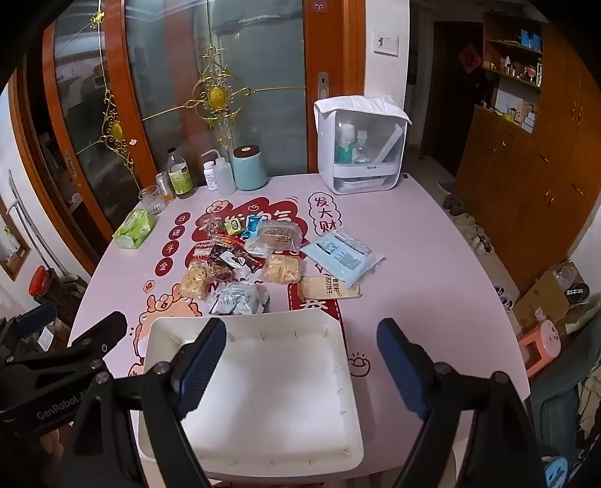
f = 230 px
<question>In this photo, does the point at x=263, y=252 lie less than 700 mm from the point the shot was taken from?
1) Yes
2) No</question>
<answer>1)</answer>
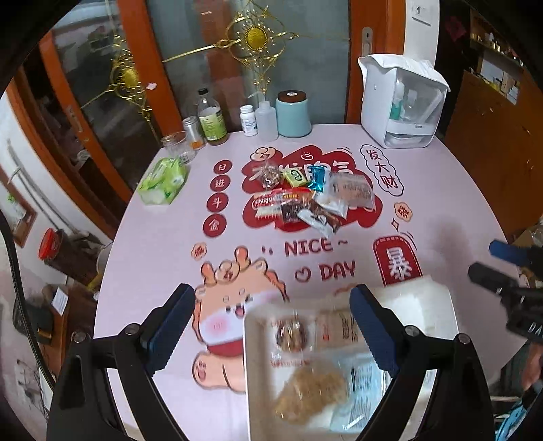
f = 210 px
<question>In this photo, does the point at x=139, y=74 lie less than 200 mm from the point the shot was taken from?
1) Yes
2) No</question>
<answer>2)</answer>
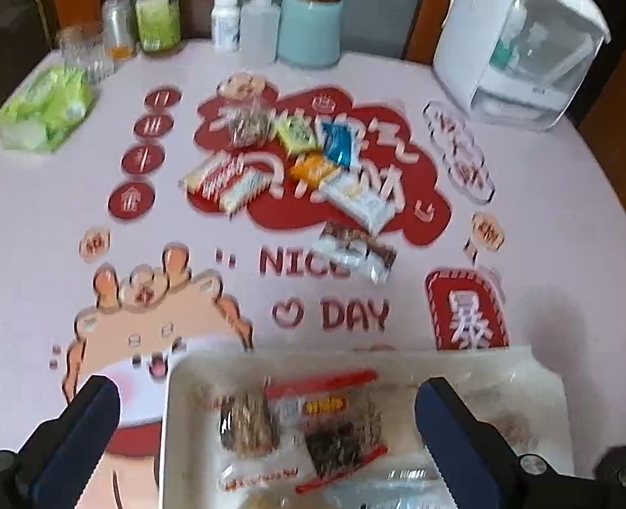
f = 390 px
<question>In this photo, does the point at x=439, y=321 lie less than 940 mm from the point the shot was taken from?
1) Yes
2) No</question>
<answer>1)</answer>
